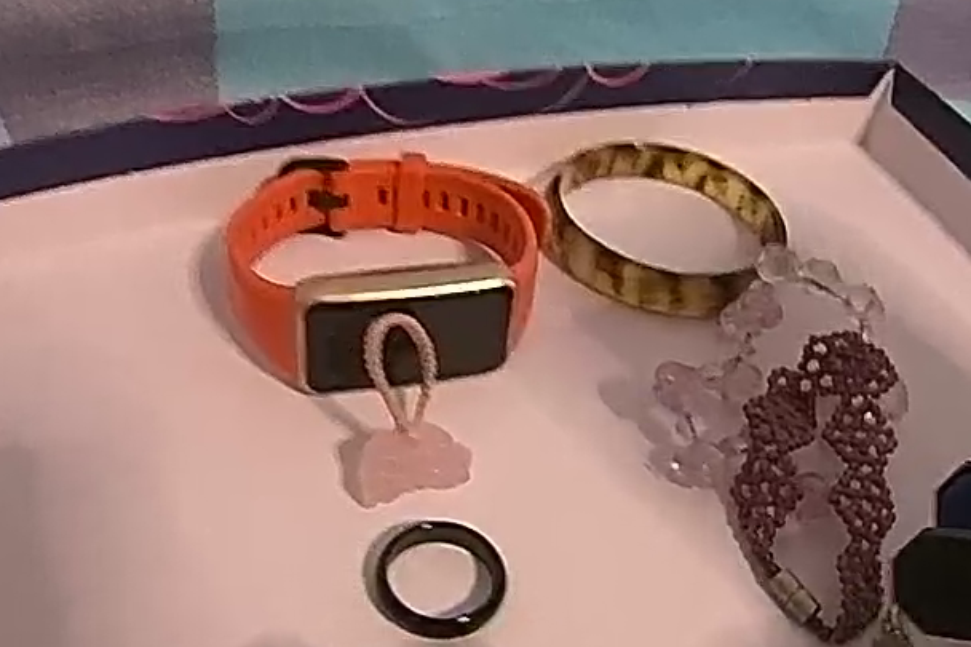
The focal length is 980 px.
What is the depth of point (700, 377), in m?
0.20
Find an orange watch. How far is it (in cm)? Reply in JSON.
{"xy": [305, 331], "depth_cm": 17.8}
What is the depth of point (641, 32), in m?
0.31
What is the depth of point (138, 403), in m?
0.18
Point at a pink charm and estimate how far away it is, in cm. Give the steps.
Pixel: (411, 454)
Opposite edges: (373, 321), (415, 490)
Size in pixels = sqrt((415 - 373)^2 + (490 - 321)^2) = 174 px
Actual size: about 3.2 cm
Depth = focal length * actual size / size in pixels = 980 * 3.2 / 174 = 18.0 cm
